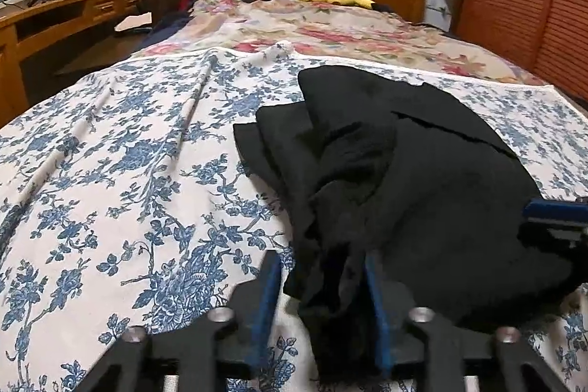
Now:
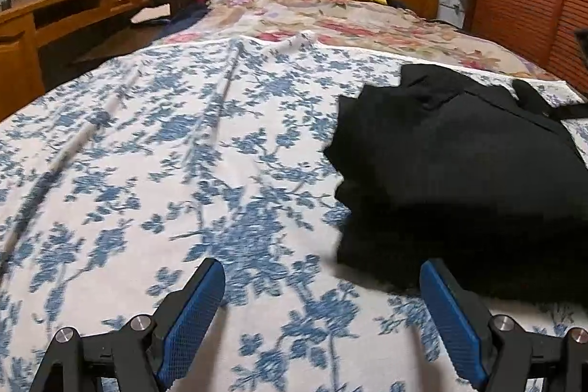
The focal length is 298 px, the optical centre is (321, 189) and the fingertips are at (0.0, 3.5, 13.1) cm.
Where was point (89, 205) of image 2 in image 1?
[52, 242]
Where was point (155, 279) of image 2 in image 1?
[106, 326]
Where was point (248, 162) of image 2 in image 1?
[204, 196]
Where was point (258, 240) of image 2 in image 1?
[201, 290]
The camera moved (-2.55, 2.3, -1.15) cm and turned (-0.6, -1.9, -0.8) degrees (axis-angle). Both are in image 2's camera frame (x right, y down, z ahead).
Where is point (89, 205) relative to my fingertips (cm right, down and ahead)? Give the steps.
Same point in image 1: (52, 242)
Lens distortion: too large to triangulate
Estimated depth: about 16.6 cm
Right of the camera: about -16.8 cm
Down from the camera: about 1.2 cm
From the fingertips = (right, down, depth) - fingertips = (-16.8, 1.2, 16.6) - (0.0, 3.5, 13.1) = (-16.8, -2.3, 3.5) cm
If I closed now, would that point be between the fingertips? no
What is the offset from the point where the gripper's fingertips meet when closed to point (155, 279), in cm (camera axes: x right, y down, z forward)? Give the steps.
Same point in image 1: (106, 326)
Lens distortion: too large to triangulate
Estimated depth: about 12.8 cm
Right of the camera: about -8.4 cm
Down from the camera: about 4.5 cm
From the fingertips = (right, down, depth) - fingertips = (-8.4, 4.5, 12.8) - (0.0, 3.5, 13.1) = (-8.4, 1.0, -0.3) cm
If I closed now, would that point be between the fingertips? no
